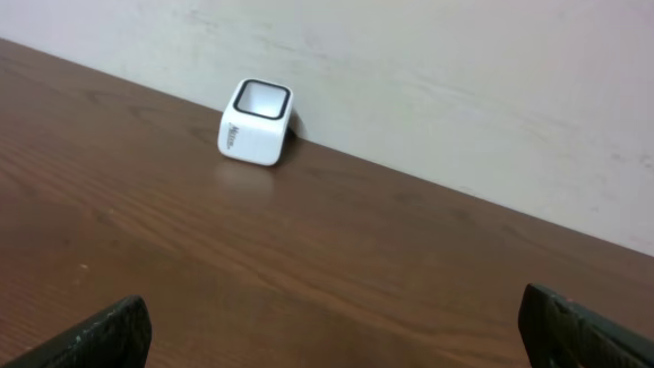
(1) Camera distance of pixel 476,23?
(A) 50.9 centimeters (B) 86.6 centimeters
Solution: (A)
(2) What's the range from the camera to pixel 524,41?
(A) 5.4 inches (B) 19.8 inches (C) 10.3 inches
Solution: (B)
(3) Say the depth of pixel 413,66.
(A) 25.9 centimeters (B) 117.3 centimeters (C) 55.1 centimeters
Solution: (C)
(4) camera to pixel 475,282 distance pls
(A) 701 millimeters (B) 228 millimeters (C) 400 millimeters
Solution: (C)
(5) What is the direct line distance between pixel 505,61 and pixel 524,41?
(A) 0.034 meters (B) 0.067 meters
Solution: (A)
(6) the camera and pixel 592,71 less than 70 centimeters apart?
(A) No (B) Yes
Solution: (B)
